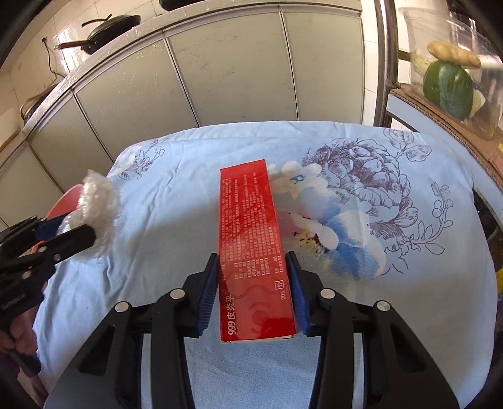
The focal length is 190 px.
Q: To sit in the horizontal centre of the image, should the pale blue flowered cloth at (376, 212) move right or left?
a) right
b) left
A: b
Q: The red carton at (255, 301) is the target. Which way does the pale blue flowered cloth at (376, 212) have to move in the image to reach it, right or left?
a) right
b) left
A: b
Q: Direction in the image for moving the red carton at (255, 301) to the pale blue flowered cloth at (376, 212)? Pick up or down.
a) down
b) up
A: b
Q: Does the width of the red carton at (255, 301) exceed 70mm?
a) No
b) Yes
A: a
